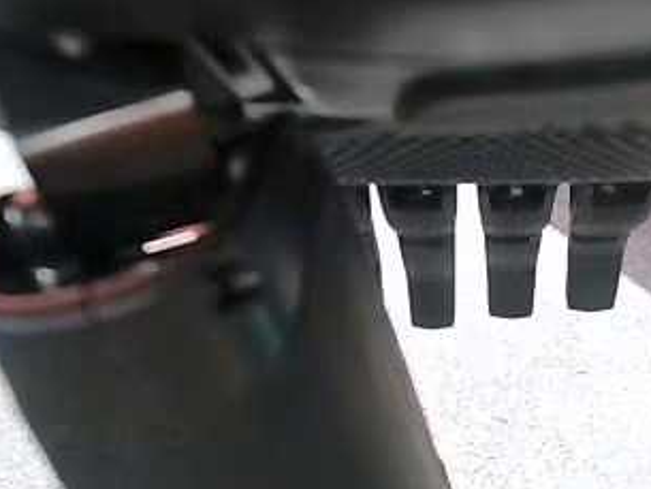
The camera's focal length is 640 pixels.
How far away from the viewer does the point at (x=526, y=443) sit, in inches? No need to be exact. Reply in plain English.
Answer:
Seen from the camera, the point at (x=526, y=443) lies at a depth of 21 inches.
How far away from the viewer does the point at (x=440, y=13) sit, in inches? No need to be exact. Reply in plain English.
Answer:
Seen from the camera, the point at (x=440, y=13) lies at a depth of 2 inches.
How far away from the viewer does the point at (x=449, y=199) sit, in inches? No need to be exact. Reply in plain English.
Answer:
Seen from the camera, the point at (x=449, y=199) lies at a depth of 5 inches.
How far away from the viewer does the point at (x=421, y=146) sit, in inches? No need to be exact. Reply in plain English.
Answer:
Seen from the camera, the point at (x=421, y=146) lies at a depth of 3 inches.
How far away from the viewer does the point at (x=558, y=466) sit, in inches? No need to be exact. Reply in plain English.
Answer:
Seen from the camera, the point at (x=558, y=466) lies at a depth of 20 inches.
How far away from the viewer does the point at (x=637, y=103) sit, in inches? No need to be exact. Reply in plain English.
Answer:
Seen from the camera, the point at (x=637, y=103) lies at a depth of 2 inches.
